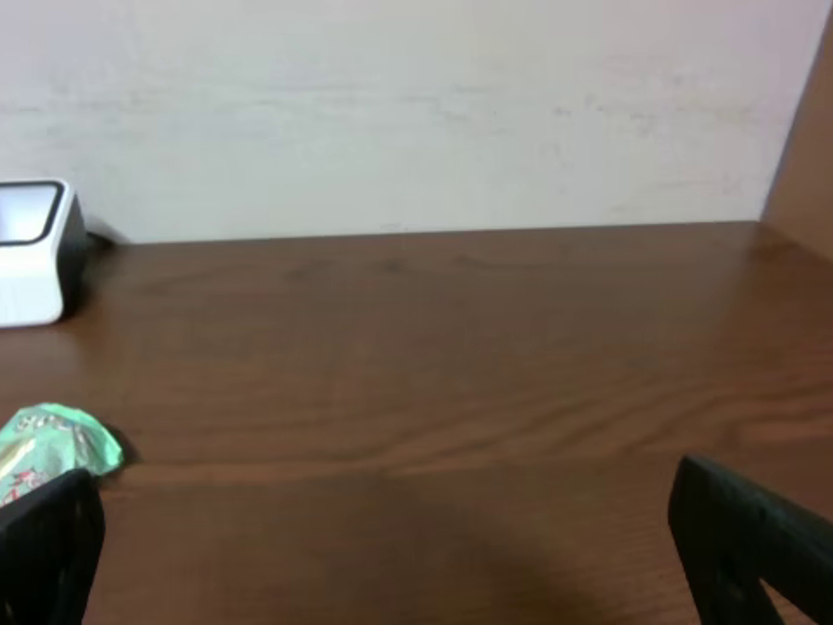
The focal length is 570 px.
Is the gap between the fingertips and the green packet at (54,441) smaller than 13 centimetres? No
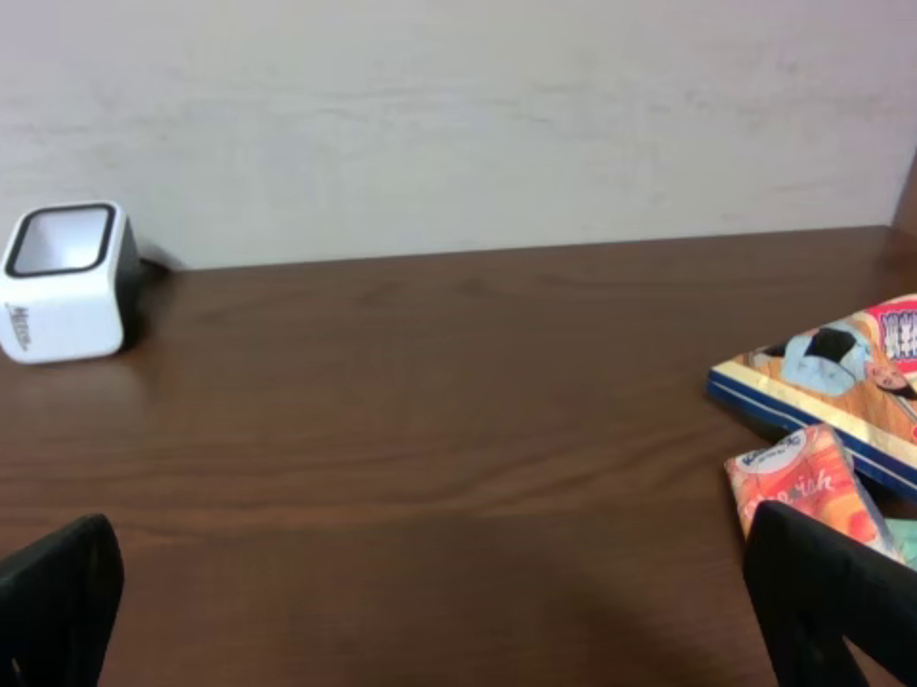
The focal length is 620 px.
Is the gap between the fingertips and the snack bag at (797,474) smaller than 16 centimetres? No
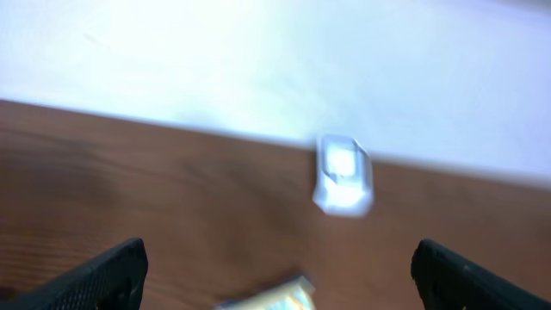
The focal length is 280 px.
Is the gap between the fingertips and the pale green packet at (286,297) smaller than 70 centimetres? Yes
